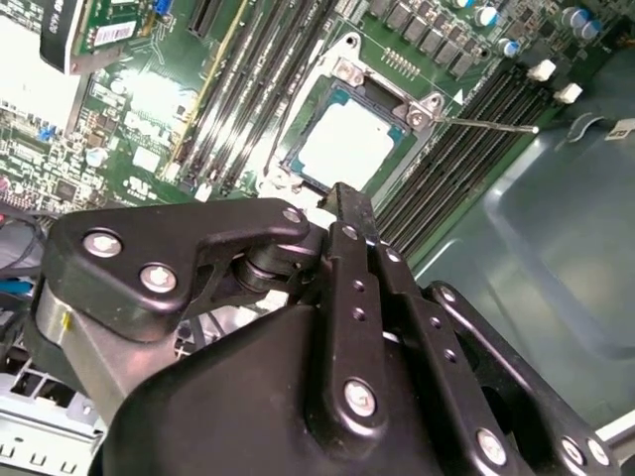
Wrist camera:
Between pixel (267, 348) and pixel (255, 135), which is nearer the lens? Tell me briefly.
Answer: Of pixel (255, 135) and pixel (267, 348), the camera is closer to pixel (267, 348).
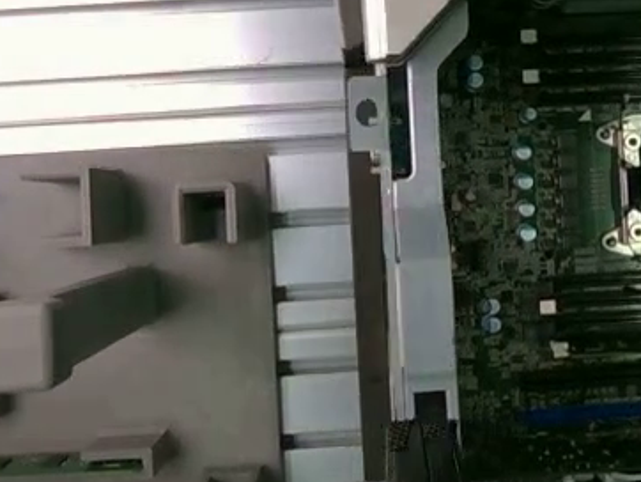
Between pixel (618, 213) and pixel (406, 335), which is nearer the lens? Tell me briefly.
Answer: Of pixel (406, 335) and pixel (618, 213), the camera is closer to pixel (406, 335).
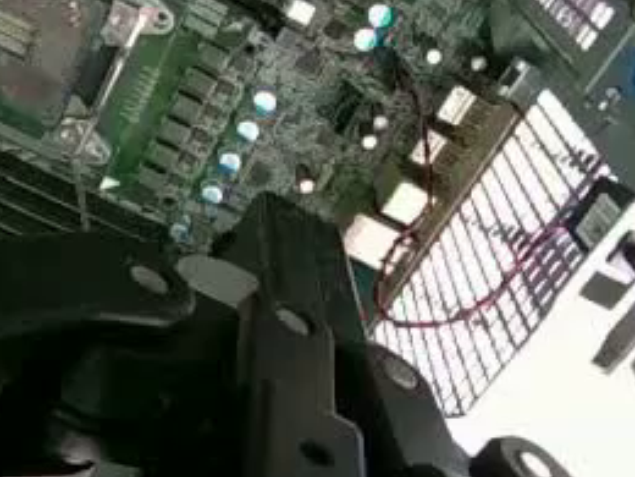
Between pixel (211, 348) and pixel (145, 226), which is nearer the lens? Tell me briefly.
Answer: Of pixel (145, 226) and pixel (211, 348), the camera is closer to pixel (211, 348).
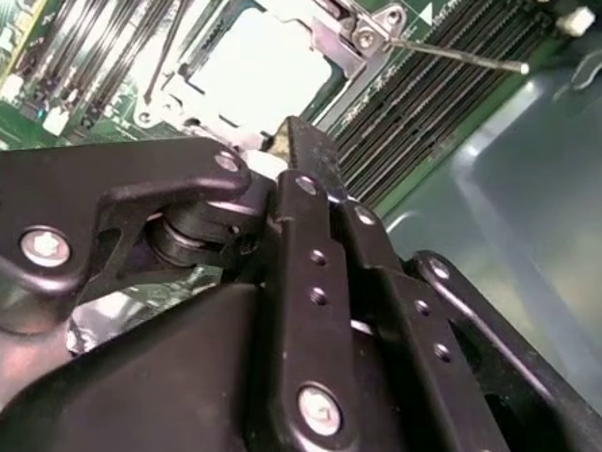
Between pixel (352, 231) and pixel (190, 82), which is nearer the lens? Tell me briefly.
Answer: Of pixel (190, 82) and pixel (352, 231), the camera is closer to pixel (352, 231).
